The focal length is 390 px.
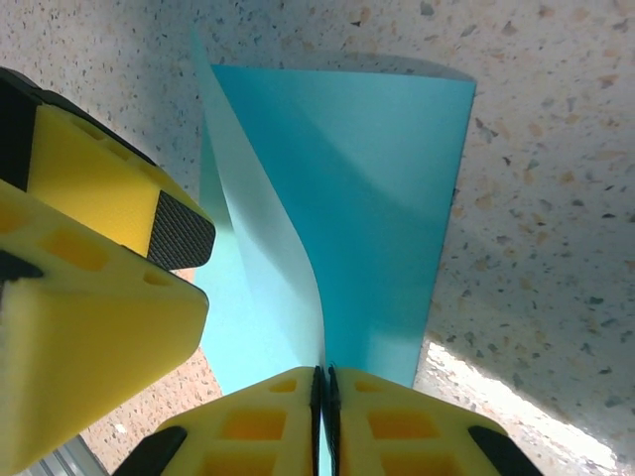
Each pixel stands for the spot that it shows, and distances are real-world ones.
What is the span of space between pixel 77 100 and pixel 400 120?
6.89 inches

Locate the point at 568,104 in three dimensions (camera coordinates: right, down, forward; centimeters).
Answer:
(5.5, -3.0, 8.4)

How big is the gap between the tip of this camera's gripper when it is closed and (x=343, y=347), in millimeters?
33

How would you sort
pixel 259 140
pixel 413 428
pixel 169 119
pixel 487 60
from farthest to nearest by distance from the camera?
pixel 169 119
pixel 259 140
pixel 487 60
pixel 413 428

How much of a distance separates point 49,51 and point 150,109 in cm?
9.4

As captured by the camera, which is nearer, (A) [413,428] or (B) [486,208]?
(A) [413,428]

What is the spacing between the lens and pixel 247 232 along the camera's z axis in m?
0.139

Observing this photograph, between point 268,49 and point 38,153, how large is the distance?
3.02 inches

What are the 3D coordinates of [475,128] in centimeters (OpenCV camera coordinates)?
(3.9, -2.8, 9.5)

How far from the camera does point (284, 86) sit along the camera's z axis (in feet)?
0.406

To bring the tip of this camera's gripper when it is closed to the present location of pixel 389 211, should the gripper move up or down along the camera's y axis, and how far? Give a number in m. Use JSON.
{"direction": "up", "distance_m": 0.043}

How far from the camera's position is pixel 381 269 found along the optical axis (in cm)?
11.4

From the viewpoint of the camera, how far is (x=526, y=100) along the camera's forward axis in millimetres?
88

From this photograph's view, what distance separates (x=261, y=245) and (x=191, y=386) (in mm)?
85

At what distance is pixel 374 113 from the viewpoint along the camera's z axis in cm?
10.9

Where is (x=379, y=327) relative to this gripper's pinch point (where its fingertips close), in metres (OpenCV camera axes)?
(0.017, -0.009, 0.024)

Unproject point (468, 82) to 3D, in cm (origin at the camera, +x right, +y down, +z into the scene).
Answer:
(3.7, -3.9, 9.4)

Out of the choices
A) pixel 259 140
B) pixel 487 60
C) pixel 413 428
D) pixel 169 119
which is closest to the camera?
pixel 413 428

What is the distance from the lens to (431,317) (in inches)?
4.28

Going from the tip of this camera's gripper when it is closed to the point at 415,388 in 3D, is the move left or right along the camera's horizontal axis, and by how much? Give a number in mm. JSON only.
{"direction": "right", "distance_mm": 27}

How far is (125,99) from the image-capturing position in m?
0.173

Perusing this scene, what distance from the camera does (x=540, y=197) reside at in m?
0.090

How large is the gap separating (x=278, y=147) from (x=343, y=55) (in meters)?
0.035

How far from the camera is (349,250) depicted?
11.8cm

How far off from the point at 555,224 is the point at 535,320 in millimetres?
24

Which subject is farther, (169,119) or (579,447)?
(169,119)

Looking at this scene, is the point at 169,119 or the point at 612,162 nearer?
the point at 612,162
